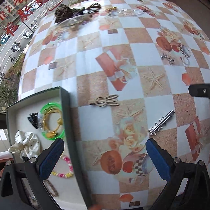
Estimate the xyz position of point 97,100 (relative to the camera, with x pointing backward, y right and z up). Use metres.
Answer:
(-0.187, -0.014, 0.009)

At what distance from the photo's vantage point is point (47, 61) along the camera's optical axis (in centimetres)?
22.3

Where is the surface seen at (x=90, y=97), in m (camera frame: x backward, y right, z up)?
(-0.192, -0.028, 0.015)

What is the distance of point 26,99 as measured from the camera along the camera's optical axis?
7.07 inches

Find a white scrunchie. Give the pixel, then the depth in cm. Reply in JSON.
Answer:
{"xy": [26, 143], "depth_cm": 16.3}

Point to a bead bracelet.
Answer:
(68, 168)

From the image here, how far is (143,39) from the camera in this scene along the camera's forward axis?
0.646ft

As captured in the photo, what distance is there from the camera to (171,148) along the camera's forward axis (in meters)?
0.15

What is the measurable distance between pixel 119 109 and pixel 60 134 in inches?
5.00

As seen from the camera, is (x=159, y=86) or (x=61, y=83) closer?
(x=159, y=86)

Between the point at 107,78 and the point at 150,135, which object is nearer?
the point at 150,135

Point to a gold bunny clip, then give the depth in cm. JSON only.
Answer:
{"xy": [105, 100], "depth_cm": 18.3}

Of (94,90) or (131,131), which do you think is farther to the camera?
(94,90)

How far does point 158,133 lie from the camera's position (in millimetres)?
164

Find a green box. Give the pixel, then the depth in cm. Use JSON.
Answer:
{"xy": [65, 103], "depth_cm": 17.3}

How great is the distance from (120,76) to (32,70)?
256mm

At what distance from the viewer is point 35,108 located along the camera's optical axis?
20.2cm

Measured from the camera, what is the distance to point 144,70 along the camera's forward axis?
18.5 cm

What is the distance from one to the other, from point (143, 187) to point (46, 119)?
0.851ft

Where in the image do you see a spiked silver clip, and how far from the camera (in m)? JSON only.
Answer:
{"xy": [161, 122], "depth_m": 0.161}

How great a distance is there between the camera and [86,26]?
0.23 meters

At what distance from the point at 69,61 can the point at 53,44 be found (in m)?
0.11

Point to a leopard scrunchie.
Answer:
(63, 11)
